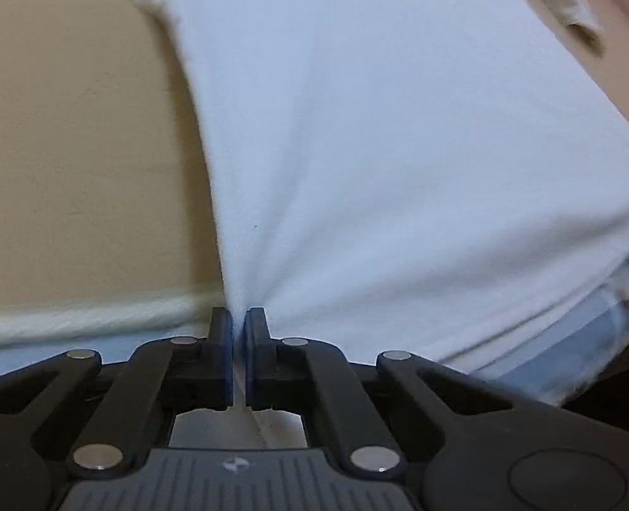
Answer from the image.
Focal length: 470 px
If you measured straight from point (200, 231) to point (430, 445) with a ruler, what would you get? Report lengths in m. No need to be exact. Straight line: 0.16 m.
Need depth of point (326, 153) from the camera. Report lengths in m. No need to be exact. Estimated at 0.22 m.
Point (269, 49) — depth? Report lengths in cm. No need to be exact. 25 cm, roughly.
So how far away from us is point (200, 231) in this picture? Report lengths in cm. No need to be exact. I'd say 21 cm.
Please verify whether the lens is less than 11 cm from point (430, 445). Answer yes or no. yes
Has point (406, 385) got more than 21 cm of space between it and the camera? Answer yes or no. no
